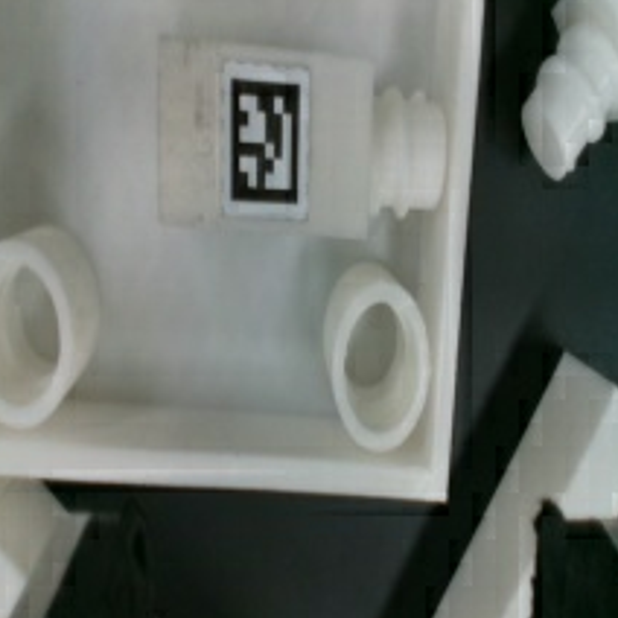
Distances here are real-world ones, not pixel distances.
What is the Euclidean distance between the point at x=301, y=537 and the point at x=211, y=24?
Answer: About 115 millimetres apart.
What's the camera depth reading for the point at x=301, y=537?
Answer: Maybe 186 millimetres.
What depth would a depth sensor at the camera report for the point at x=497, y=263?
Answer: The point at x=497, y=263 sits about 183 millimetres away.
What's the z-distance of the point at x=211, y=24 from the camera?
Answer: Approximately 162 millimetres.
